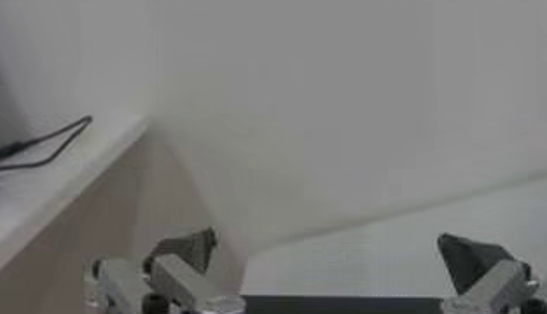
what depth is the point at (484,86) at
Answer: Roughly 62.5 centimetres.
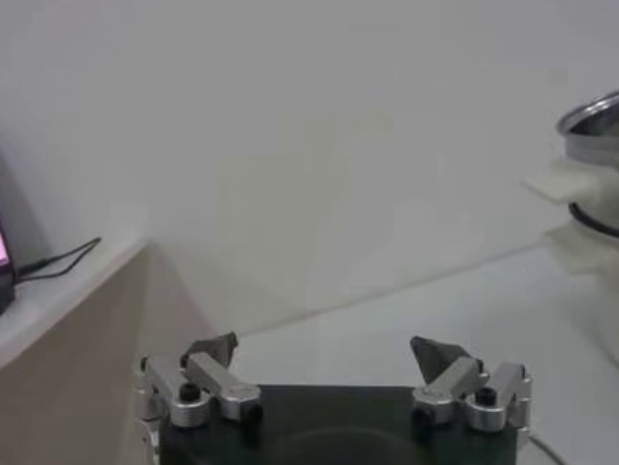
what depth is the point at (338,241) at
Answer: Roughly 67.9 centimetres.
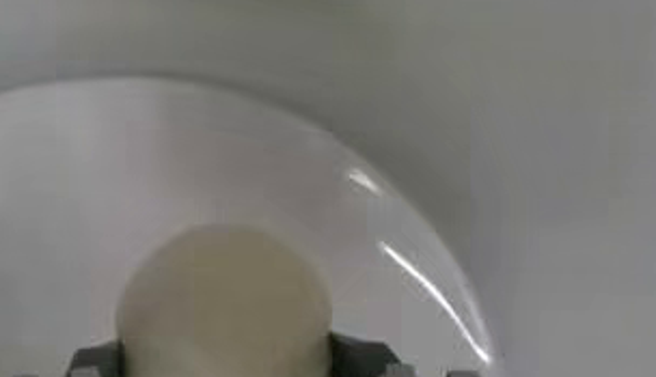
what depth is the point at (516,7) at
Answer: Roughly 34.3 centimetres.
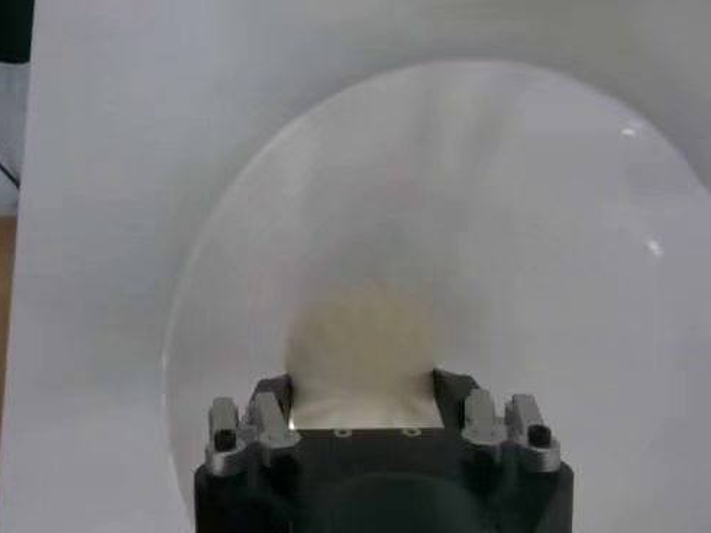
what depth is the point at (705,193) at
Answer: Roughly 25.7 centimetres.
